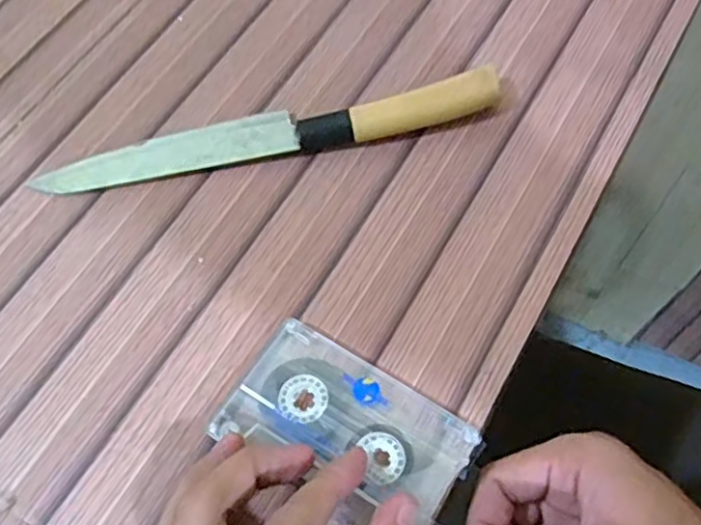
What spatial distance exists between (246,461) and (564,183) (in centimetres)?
20.9

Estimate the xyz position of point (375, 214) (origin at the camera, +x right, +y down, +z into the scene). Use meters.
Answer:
(0.013, -0.024, 0.348)

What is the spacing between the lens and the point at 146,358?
0.317m

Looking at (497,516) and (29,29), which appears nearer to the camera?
(497,516)

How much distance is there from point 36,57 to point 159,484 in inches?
10.45

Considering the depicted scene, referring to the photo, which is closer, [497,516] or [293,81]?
[497,516]

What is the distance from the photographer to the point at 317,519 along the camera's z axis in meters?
0.238

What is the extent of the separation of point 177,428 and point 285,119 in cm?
17.2

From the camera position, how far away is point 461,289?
325 mm

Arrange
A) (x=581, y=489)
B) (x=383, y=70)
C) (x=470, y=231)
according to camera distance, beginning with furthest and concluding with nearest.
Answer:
(x=383, y=70)
(x=470, y=231)
(x=581, y=489)

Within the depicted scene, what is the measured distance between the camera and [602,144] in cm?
35.8

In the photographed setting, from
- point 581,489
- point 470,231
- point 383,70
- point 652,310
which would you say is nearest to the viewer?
point 581,489

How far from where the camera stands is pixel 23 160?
0.374 meters

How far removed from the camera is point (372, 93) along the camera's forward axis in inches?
15.27

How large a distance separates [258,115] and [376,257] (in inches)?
4.22

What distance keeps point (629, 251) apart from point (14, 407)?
78.5 cm

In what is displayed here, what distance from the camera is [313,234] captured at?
1.129ft

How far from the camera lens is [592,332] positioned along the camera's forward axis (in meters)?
1.076

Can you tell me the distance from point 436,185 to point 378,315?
0.079 m

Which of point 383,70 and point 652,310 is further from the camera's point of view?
point 652,310

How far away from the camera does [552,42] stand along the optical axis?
399mm

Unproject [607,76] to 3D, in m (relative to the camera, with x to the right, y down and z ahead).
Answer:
(0.144, -0.104, 0.381)

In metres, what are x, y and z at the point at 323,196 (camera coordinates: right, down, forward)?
(-0.014, -0.034, 0.354)
